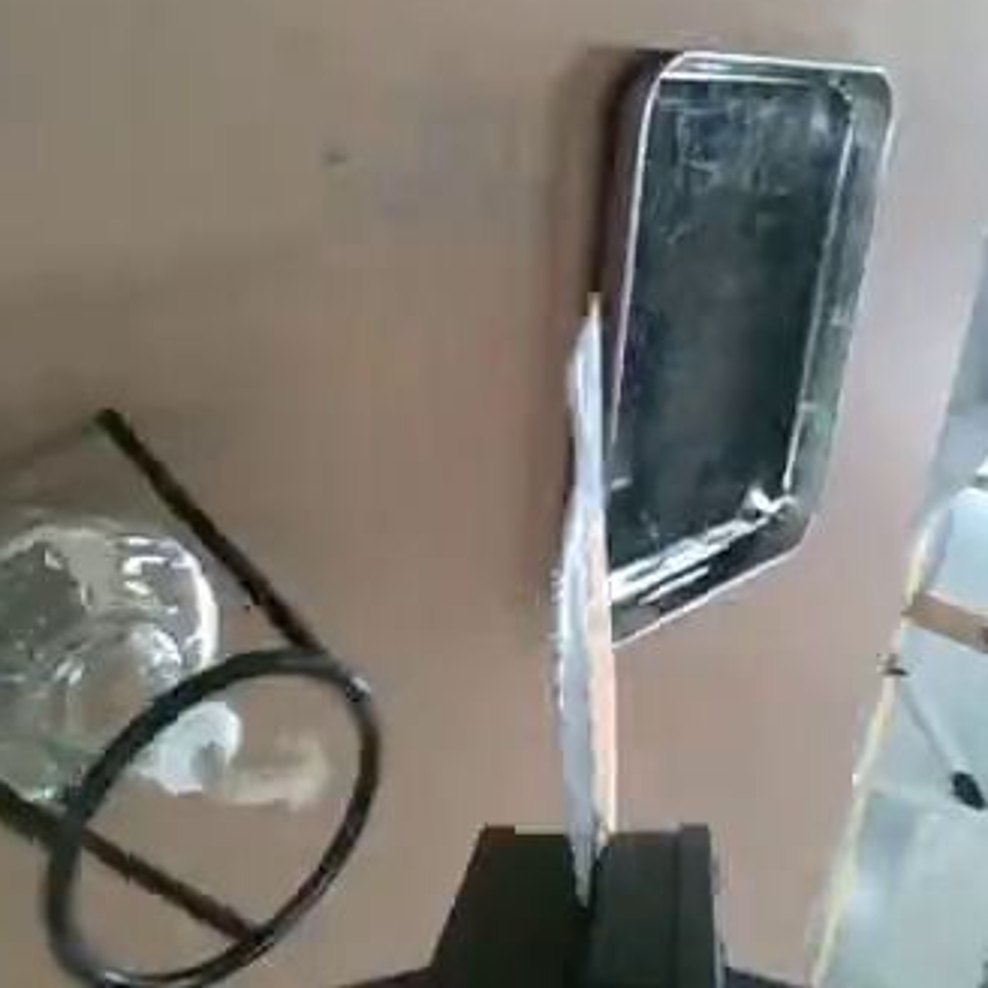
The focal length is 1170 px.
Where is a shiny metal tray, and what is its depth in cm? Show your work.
Pixel: (751, 164)
Opposite edges: (706, 597), (762, 58)
Size in pixels = sqrt((762 - 706)**2 + (597 - 58)**2) = 542 px
Real size ~ 26.2 cm
Distance from the camera = focal length * real size / size in pixels = 1170 * 26.2 / 542 = 56.6 cm
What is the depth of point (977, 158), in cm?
73.7
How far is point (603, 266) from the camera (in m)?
0.475
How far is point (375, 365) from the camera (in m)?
0.400
